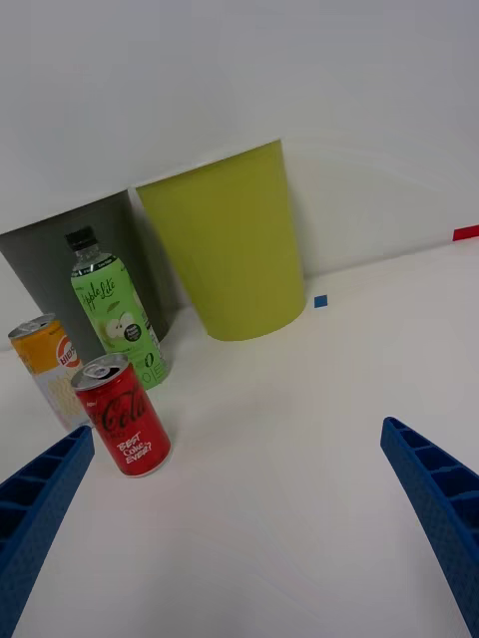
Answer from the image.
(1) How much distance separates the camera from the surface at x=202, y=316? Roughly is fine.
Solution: 56 centimetres
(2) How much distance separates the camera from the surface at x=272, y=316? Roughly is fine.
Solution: 52 centimetres
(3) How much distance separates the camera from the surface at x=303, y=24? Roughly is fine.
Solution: 51 centimetres
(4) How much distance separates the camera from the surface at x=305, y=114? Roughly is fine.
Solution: 56 centimetres
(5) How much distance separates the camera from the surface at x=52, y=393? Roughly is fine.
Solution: 42 centimetres
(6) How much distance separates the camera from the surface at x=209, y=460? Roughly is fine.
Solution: 35 centimetres
